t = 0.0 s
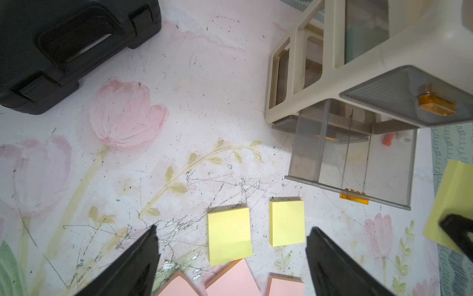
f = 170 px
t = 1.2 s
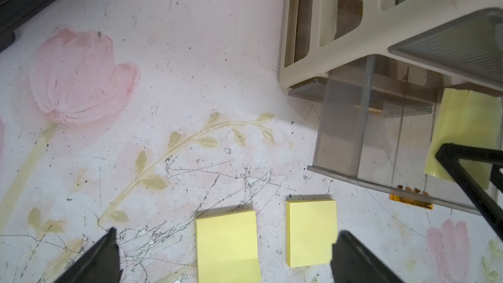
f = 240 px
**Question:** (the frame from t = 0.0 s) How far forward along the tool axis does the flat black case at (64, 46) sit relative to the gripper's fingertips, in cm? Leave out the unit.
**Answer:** 19.7

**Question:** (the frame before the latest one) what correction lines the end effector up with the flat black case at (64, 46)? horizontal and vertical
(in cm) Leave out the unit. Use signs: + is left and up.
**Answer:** 23.1, 9.8

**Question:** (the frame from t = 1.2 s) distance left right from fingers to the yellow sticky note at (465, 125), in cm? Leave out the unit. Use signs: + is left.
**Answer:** -21.2

